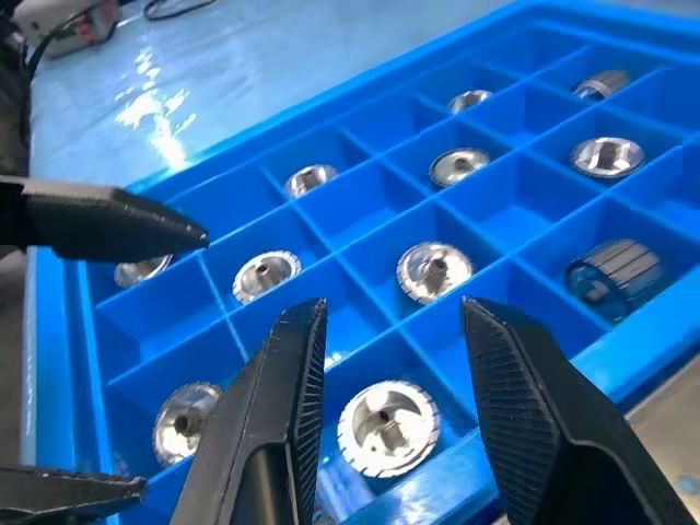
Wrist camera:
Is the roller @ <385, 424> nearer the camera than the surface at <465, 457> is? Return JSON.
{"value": false}

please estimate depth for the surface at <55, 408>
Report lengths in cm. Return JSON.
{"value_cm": 14.6}

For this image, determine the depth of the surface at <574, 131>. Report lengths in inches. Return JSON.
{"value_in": 8.6}

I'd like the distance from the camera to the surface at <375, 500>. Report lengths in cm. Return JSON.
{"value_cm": 10.9}

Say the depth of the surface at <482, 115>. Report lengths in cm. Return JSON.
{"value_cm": 24.6}

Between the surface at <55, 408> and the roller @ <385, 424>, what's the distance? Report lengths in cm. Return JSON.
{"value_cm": 11.4}

